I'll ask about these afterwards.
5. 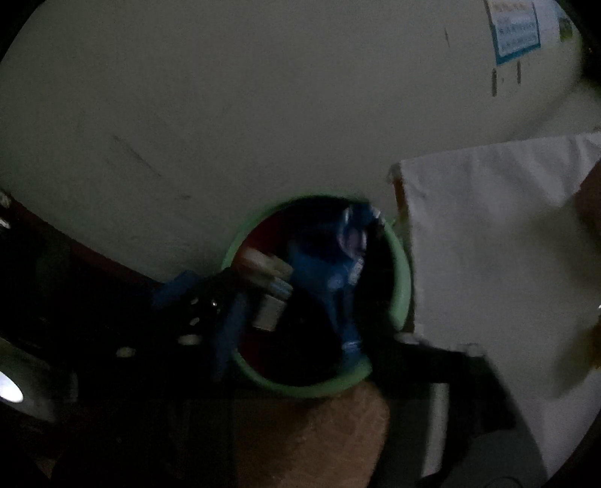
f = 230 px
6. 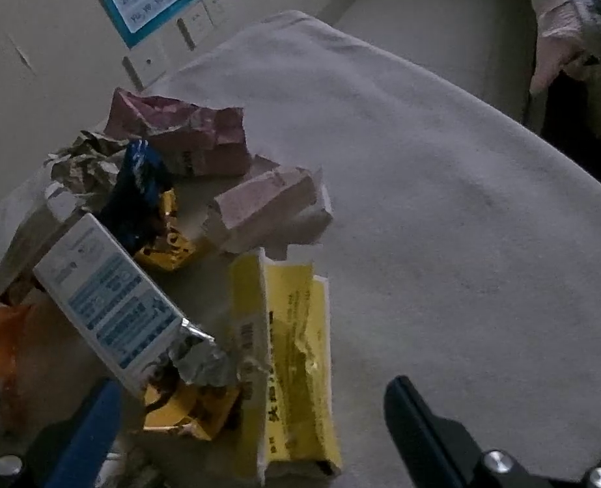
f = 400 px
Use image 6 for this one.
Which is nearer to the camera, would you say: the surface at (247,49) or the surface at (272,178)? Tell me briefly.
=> The surface at (272,178) is nearer.
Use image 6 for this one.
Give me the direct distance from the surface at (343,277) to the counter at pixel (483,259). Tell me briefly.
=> About 0.091 metres.
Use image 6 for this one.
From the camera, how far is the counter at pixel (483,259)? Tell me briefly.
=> That's 0.233 metres.
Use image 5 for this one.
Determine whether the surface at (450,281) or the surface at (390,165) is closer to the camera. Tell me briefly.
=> The surface at (450,281).
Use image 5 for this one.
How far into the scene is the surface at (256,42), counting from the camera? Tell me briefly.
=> Close to 0.223 metres.
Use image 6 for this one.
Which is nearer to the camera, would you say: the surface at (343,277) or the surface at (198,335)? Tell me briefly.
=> The surface at (198,335) is the nearer one.
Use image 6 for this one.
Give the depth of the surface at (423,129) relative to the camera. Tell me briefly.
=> It's about 0.305 metres away.
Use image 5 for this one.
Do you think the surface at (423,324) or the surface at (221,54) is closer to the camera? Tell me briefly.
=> The closer one is the surface at (423,324).
